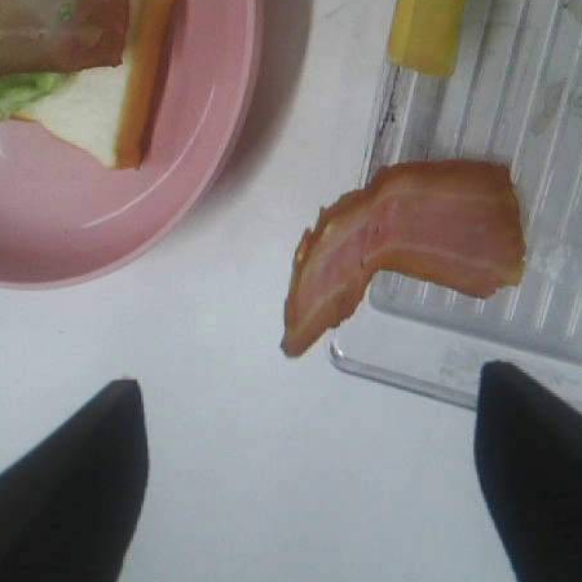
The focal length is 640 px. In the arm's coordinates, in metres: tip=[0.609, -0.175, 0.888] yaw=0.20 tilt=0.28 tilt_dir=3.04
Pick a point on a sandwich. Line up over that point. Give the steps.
Sandwich: at (56, 45)
Where the gripper would land: (370, 271)
Gap right in the picture: about -0.121 m
Gap up in the picture: about 0.068 m
Picture right, in the arm's axes = (cos(yaw), sin(yaw)) = (cos(0.20), sin(0.20)) = (0.980, 0.199)
Picture up, in the arm's axes = (-sin(yaw), cos(yaw)) = (-0.199, 0.980)
Move = gap right * picture right + gap up * picture up = -0.121 * (0.980, 0.199) + 0.068 * (-0.199, 0.980) = (-0.132, 0.043) m
Goal = tip + move = (0.609, -0.175) + (-0.132, 0.043) = (0.477, -0.132) m
Distance to move = sqrt((-0.132)^2 + 0.043^2) = 0.139 m
Lined up before moving (within 0.02 m)? 0.139 >= 0.02, so no
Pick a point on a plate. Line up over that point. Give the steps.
Plate: at (4, 204)
Where the gripper would land: (370, 271)
Gap right in the picture: about -0.170 m
Gap up in the picture: about 0.002 m
Picture right, in the arm's axes = (cos(yaw), sin(yaw)) = (cos(0.20), sin(0.20)) = (0.980, 0.199)
Picture up, in the arm's axes = (-sin(yaw), cos(yaw)) = (-0.199, 0.980)
Move = gap right * picture right + gap up * picture up = -0.170 * (0.980, 0.199) + 0.002 * (-0.199, 0.980) = (-0.167, -0.032) m
Goal = tip + move = (0.609, -0.175) + (-0.167, -0.032) = (0.442, -0.207) m
Distance to move = sqrt((-0.167)^2 + (-0.032)^2) = 0.170 m
Lined up before moving (within 0.02 m)? 0.170 >= 0.02, so no
